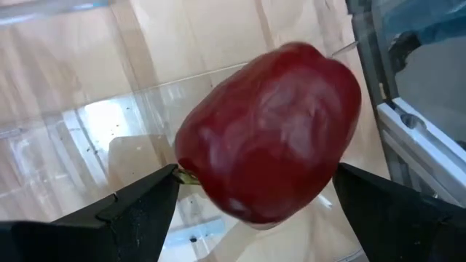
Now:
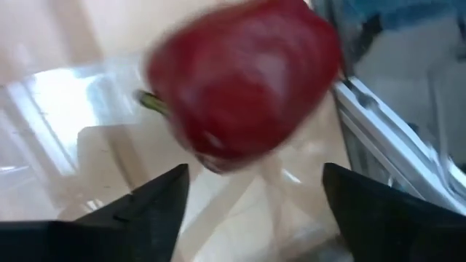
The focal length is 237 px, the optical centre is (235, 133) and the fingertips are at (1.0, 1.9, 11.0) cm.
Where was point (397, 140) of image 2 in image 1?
[445, 159]
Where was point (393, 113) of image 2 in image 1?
[442, 134]
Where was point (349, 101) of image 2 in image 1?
[391, 120]
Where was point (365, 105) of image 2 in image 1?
[409, 125]
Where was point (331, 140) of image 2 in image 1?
[372, 158]
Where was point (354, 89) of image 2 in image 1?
[397, 108]
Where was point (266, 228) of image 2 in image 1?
[301, 248]
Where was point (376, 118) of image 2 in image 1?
[423, 138]
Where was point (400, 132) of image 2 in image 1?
[448, 152]
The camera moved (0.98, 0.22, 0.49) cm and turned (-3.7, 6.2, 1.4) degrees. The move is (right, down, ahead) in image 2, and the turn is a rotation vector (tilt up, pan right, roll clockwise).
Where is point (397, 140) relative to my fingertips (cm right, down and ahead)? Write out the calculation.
Match in image 1: (445, 159)
Lens distortion: small
Corrected for the turn = (445, 159) rotated by (3.7, -6.2, -1.4) degrees = (403, 138)
Parallax in x = 403 - 397 = 6 px, too small to triangulate
Estimated depth: about 13.6 cm
Right of the camera: about 9.5 cm
Down from the camera: about 0.4 cm
From the fingertips = (right, down, depth) - fingertips = (9.5, 0.4, 13.6) - (1.0, 1.9, 11.0) = (8.5, -1.5, 2.6) cm
Between the fingers? no
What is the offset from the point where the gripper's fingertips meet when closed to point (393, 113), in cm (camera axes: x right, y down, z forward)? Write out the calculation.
Match in image 1: (442, 134)
Lens distortion: small
Corrected for the turn = (442, 134) rotated by (3.7, -6.2, -1.4) degrees = (401, 115)
Parallax in x = 401 - 393 = 8 px, too small to triangulate
Estimated depth: about 14.4 cm
Right of the camera: about 9.8 cm
Down from the camera: about -1.2 cm
From the fingertips = (right, down, depth) - fingertips = (9.8, -1.2, 14.4) - (1.0, 1.9, 11.0) = (8.8, -3.1, 3.4) cm
Between the fingers? no
